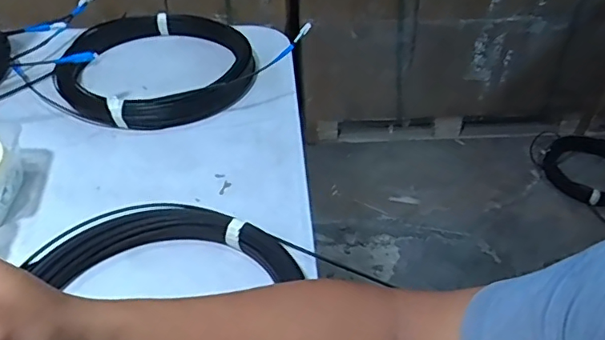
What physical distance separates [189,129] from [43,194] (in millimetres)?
194

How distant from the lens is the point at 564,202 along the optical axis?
1537 mm

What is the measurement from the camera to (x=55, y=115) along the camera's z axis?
0.728m

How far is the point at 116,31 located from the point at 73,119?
230mm

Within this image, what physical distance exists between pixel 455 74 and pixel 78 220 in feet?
4.232

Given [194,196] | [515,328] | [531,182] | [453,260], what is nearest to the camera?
[515,328]

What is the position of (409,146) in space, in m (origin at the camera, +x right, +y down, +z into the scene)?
(0.363, -0.079, 1.741)

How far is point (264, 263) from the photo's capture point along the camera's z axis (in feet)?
1.703

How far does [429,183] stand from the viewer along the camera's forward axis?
1.617 meters

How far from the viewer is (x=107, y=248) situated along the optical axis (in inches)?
21.82

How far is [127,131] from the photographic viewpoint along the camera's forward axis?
0.698 metres

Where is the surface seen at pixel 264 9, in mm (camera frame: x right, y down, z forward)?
(-109, -457, 1475)

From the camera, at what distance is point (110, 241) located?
55.5 centimetres

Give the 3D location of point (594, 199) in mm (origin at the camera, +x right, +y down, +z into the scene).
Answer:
(864, 88, 1505)

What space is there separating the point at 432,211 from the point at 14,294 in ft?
4.474

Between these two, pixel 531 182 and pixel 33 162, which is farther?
pixel 531 182

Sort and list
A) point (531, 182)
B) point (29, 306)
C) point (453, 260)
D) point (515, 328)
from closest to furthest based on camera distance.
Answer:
point (29, 306), point (515, 328), point (453, 260), point (531, 182)

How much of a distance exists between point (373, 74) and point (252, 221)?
1092mm

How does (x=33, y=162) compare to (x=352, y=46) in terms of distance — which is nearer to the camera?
(x=33, y=162)

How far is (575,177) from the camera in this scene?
156.4 cm

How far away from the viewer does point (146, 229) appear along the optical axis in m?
0.558

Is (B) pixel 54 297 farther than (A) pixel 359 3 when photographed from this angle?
No

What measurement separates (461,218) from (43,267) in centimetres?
122.7
